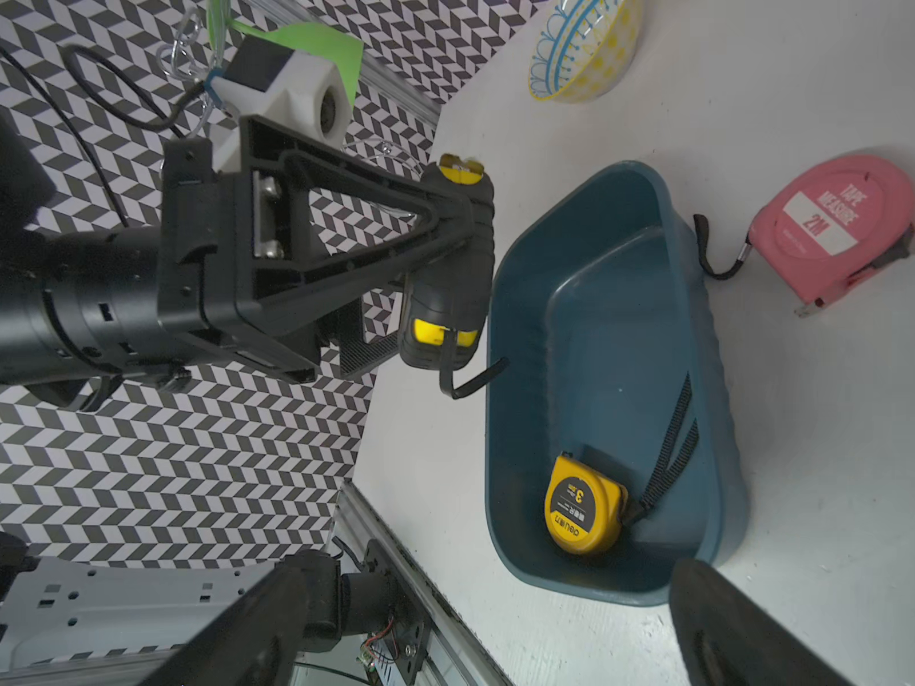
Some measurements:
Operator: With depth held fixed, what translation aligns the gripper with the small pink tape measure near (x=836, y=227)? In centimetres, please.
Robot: 17.2 right; 5.8 up
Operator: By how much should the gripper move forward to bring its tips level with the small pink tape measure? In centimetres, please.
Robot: 12.5
